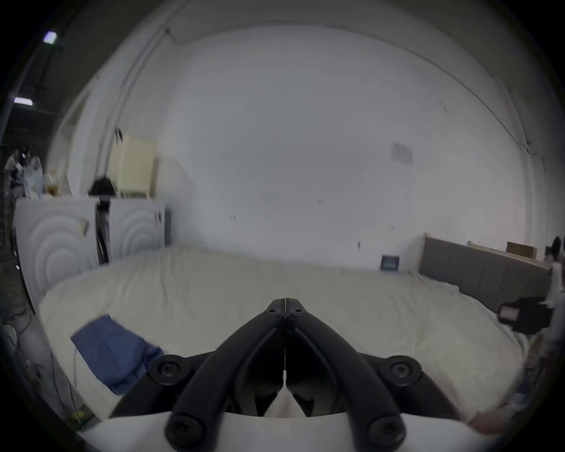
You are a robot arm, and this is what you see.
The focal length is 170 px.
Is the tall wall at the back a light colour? Yes, it is.
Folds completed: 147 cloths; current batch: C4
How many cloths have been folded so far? So far, 147 cloths have been folded.
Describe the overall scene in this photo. A wide, fisheye view shows a room with a tall, plain wall and a broad surface covered in pale cloth. Dark gripper fingers reach in from the bottom, and various items sit along the left and right sides. The corners of the picture are black.
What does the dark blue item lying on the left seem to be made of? It seems to be made of fabric.
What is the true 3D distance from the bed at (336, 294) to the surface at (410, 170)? about 1212mm
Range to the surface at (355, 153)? about 1152mm
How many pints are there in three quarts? There are six pints in three quarts.
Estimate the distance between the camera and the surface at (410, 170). about 1111mm
